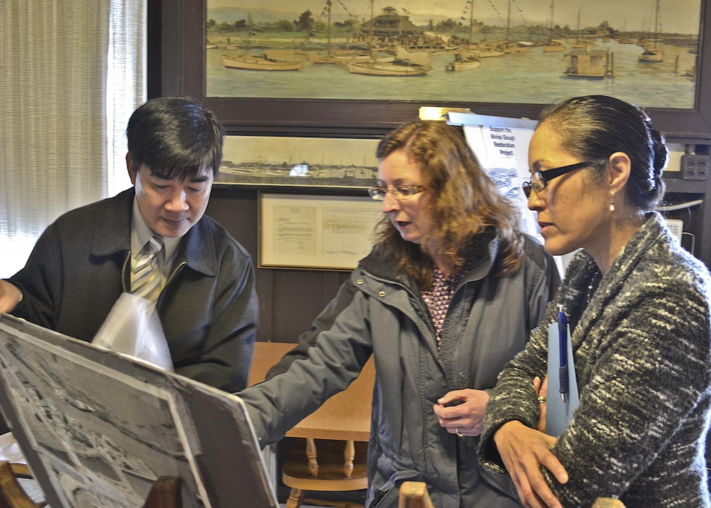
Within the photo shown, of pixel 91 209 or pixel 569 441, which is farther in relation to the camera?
pixel 91 209

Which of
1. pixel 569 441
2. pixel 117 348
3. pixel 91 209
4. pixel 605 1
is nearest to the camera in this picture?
pixel 569 441

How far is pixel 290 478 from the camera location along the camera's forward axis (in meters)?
2.54

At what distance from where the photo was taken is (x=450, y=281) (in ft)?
4.85

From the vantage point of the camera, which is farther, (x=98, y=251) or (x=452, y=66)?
(x=452, y=66)

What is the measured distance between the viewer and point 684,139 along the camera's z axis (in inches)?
117

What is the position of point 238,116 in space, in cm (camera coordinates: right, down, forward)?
(-53, -62, 304)

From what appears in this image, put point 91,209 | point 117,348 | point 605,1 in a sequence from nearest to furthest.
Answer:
point 117,348 < point 91,209 < point 605,1

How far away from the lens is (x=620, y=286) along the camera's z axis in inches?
38.6

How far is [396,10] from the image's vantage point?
9.78 ft

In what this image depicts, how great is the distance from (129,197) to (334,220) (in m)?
1.62

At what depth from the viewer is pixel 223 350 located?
4.67ft

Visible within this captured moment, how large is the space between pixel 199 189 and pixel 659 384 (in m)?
0.94

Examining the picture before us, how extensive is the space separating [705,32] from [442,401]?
2.44 meters

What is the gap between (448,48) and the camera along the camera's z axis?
2986 mm

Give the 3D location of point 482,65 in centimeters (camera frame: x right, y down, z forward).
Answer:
(56, -83, 299)

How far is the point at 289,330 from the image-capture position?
3.20 metres

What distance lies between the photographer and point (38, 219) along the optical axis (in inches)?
122

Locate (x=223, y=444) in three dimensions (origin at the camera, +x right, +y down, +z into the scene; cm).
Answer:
(-15, 22, 78)

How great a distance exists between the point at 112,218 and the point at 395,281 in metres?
0.62

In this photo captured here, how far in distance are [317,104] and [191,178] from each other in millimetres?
1721

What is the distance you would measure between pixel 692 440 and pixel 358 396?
1.73 metres

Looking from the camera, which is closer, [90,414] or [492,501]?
[90,414]
